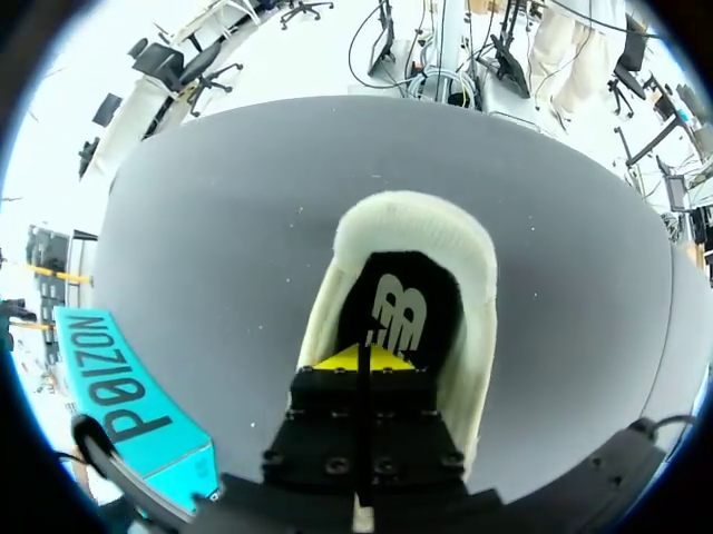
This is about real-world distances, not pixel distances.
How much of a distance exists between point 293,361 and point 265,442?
0.352ft

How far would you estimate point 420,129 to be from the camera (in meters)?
0.181

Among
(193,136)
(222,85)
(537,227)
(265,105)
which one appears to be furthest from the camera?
(222,85)

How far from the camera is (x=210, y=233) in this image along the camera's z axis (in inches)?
8.26

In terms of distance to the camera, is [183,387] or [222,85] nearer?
[183,387]

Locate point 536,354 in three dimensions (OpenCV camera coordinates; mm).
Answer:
(139, 73, 137)

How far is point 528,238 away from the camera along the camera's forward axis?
0.151 metres

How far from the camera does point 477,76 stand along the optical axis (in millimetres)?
683

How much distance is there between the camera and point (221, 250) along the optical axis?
0.665 feet

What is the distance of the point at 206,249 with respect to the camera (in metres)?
0.208

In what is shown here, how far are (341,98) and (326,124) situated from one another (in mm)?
39

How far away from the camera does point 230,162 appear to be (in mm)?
220

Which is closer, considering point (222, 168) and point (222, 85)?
point (222, 168)

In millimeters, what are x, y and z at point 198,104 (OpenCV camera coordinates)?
(-1558, -1518, 1451)

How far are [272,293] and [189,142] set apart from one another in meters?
0.289

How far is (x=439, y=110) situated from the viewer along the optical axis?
0.180 metres

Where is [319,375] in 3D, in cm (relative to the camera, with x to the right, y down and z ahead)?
(-1.6, 4.2, 7.9)

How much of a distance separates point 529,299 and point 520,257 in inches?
1.33

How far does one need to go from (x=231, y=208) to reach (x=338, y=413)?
0.215 meters

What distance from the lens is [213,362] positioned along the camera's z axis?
18.9 cm

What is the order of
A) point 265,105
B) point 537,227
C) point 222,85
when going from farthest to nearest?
point 222,85, point 265,105, point 537,227

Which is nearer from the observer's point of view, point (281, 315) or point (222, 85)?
point (281, 315)

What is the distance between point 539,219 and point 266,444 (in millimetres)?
325
